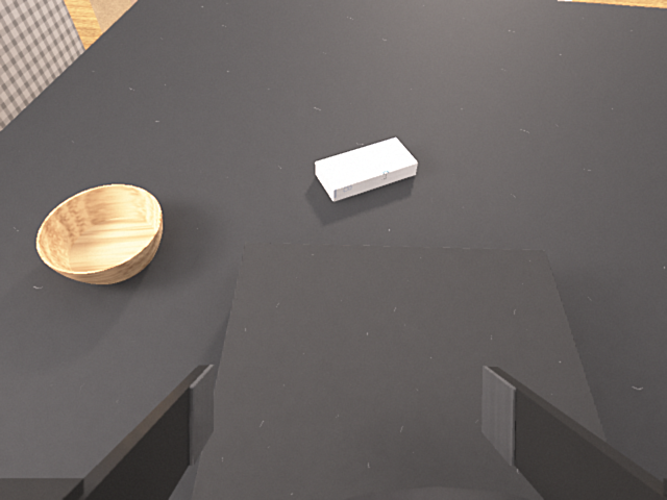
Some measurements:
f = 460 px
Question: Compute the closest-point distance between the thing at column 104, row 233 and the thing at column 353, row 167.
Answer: Roughly 4.3 inches

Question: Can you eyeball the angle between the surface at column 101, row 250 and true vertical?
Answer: Roughly 90 degrees

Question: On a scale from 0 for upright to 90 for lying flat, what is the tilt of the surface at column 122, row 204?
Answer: Roughly 24 degrees

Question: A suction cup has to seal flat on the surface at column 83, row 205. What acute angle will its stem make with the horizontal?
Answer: Roughly 17 degrees

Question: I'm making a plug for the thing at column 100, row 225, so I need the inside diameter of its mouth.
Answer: Roughly 2.7 inches

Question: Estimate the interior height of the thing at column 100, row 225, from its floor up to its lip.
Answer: Roughly 0.8 inches

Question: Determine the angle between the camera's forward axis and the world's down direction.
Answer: Roughly 39 degrees

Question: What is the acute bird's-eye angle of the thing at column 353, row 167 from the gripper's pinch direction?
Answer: Roughly 24 degrees

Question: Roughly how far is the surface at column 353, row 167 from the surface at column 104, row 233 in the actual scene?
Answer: Roughly 6.7 inches

